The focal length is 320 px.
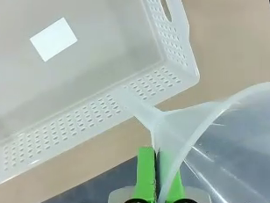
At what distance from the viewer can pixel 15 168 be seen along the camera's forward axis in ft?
1.190

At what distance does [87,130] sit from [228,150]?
0.226 meters

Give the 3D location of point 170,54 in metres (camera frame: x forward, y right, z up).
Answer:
(0.427, 0.048, 0.064)

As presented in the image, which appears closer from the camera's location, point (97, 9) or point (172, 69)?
point (97, 9)

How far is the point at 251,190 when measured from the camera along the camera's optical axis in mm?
174

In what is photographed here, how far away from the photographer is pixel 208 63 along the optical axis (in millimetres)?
476

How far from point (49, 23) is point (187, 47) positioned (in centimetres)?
17.4

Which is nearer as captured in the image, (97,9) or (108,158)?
(97,9)

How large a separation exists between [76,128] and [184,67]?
6.19 inches

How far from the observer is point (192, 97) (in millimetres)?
487

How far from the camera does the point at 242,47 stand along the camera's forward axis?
48.4cm

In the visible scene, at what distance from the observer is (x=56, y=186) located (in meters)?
0.470

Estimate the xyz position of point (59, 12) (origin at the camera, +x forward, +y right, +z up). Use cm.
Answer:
(38.2, -9.5, 11.0)

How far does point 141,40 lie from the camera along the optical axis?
1.410 feet

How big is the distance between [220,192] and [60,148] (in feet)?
0.757

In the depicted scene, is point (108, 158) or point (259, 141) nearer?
point (259, 141)

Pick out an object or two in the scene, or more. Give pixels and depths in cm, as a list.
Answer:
- white label [54,39]: 39.3 cm
- funnel [243,143]: 17.8 cm

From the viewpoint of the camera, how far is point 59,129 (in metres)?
0.401
